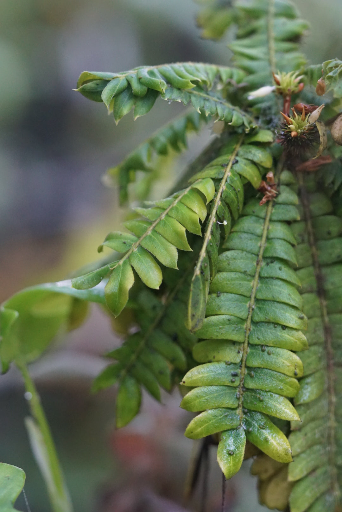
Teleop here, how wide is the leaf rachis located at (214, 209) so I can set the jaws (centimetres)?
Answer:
0.1 cm.
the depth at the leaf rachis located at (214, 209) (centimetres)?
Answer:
10.3 cm.
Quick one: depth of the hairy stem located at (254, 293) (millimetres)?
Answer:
106 mm.
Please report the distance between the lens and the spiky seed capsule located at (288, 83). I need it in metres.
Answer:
0.118 m.
